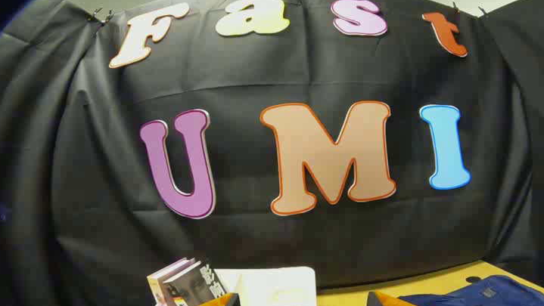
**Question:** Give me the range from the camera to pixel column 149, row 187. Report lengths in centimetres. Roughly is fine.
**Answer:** 69 centimetres.

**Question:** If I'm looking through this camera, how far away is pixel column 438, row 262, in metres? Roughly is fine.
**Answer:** 0.59 metres.

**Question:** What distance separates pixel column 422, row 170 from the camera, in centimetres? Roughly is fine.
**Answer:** 61 centimetres.

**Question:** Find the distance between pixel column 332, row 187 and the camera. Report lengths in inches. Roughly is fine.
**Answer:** 24 inches.

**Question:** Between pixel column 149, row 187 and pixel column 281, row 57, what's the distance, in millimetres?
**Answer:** 601 millimetres.

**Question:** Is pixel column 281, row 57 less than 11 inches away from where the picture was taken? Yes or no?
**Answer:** No.

